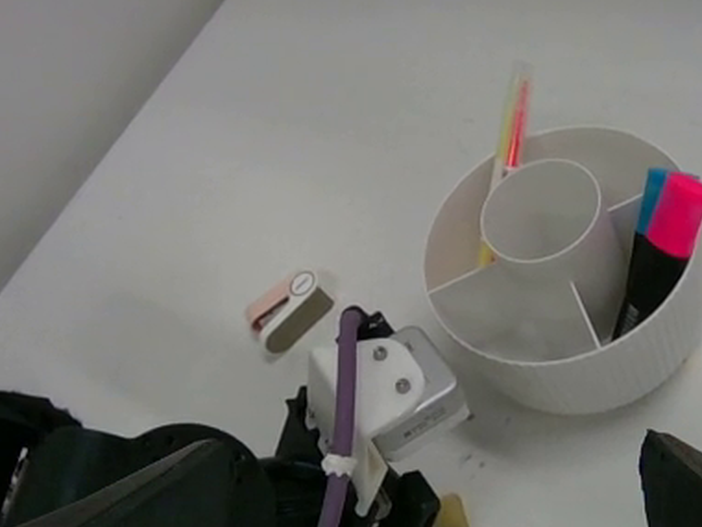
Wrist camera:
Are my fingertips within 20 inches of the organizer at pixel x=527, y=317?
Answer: yep
